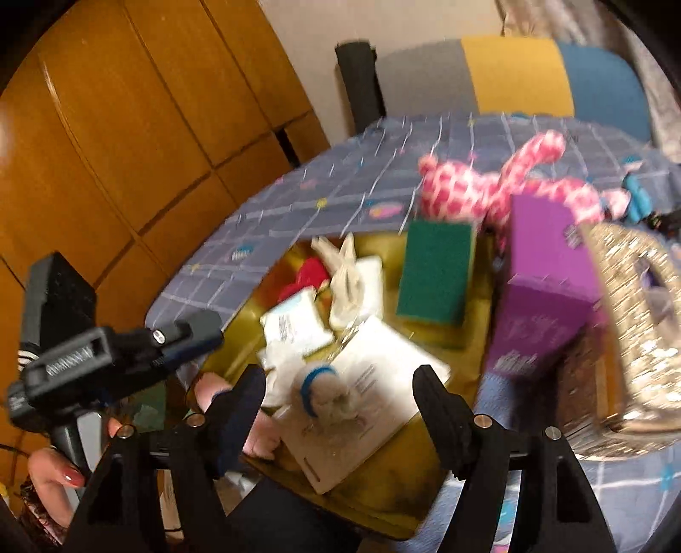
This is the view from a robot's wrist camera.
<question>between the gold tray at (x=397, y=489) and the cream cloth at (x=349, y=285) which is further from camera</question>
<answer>Of the gold tray at (x=397, y=489) and the cream cloth at (x=349, y=285), the more distant from the viewpoint is the cream cloth.</answer>
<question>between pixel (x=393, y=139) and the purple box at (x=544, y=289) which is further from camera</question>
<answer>Of pixel (x=393, y=139) and the purple box at (x=544, y=289), the more distant from the viewpoint is pixel (x=393, y=139).</answer>
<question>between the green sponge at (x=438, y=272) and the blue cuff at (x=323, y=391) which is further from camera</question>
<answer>Of the green sponge at (x=438, y=272) and the blue cuff at (x=323, y=391), the more distant from the viewpoint is the green sponge.</answer>
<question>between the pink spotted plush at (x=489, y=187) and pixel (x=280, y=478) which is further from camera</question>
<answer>Of the pink spotted plush at (x=489, y=187) and pixel (x=280, y=478), the more distant from the viewpoint is the pink spotted plush at (x=489, y=187).</answer>
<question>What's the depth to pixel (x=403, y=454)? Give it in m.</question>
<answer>Pixel (x=403, y=454) has a depth from the camera of 0.177 m.</answer>
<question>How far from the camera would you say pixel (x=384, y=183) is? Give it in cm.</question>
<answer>Seen from the camera, pixel (x=384, y=183) lies at a depth of 50.2 cm.</answer>
